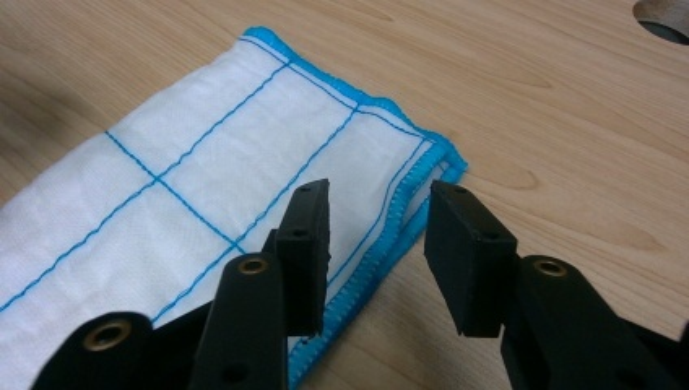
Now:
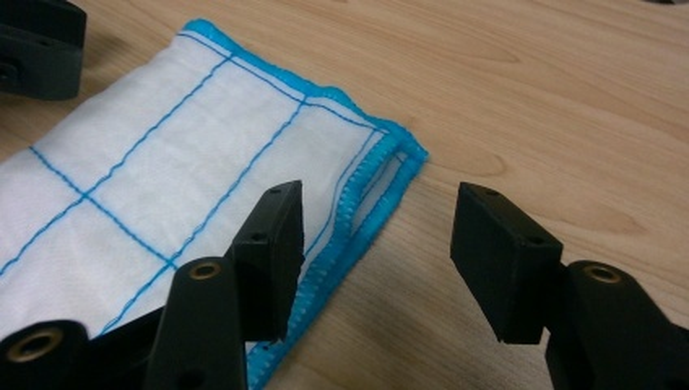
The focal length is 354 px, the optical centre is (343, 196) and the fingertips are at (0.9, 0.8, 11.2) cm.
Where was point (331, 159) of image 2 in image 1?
[383, 162]
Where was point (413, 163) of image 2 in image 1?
[454, 172]
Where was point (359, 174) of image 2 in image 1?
[410, 177]
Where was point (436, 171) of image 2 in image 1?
[474, 181]
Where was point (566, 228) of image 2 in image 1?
[591, 241]
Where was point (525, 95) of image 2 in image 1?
[556, 118]
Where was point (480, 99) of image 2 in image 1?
[514, 119]
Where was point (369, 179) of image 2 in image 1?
[418, 183]
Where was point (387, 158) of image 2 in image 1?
[434, 165]
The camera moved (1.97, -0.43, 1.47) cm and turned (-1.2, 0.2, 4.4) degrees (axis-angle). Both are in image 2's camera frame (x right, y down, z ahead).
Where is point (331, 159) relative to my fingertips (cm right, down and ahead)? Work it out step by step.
Match in image 1: (383, 162)
Lens distortion: small
With the camera's turn undone = (383, 162) rotated by (1.2, -0.2, -4.4) degrees = (379, 152)
Shift in x = 379 - 331 = 48 px
Pixels from centre = 379 - 343 = 36 px
Depth = (focal length * move right - pixels from centre * move ahead) / shift = (354 * 1.97 - 36 * 1.47) / 48 = (697.38 - 52.92) / 48 = 644.46 / 48 = 13.4 cm
Right of the camera = (x - centre x) * depth / focal length = (331 - 343) * 13.4 / 354 = -0.5 cm
Down from the camera = (y - centre y) * depth / focal length = (159 - 196) * 13.4 / 354 = -1.4 cm
From the fingertips = (right, down, depth) - fingertips = (-0.5, -1.4, 13.4) - (0.9, 0.8, 11.2) = (-1.4, -2.2, 2.2) cm
Between the fingers? no
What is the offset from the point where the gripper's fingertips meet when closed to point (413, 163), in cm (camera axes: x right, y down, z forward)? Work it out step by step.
Match in image 1: (454, 172)
Lens distortion: small
With the camera's turn undone = (454, 172) rotated by (1.2, -0.2, -4.4) degrees = (450, 156)
Shift in x = 450 - 413 = 37 px
Pixels from centre = 450 - 343 = 107 px
Depth = (focal length * move right - pixels from centre * move ahead) / shift = (354 * 1.97 - 107 * 1.47) / 37 = (697.38 - 157.29) / 37 = 540.09 / 37 = 14.6 cm
Right of the camera = (x - centre x) * depth / focal length = (413 - 343) * 14.6 / 354 = 2.9 cm
Down from the camera = (y - centre y) * depth / focal length = (163 - 196) * 14.6 / 354 = -1.4 cm
From the fingertips = (right, down, depth) - fingertips = (2.9, -1.4, 14.6) - (0.9, 0.8, 11.2) = (2.0, -2.2, 3.4) cm
Between the fingers? no
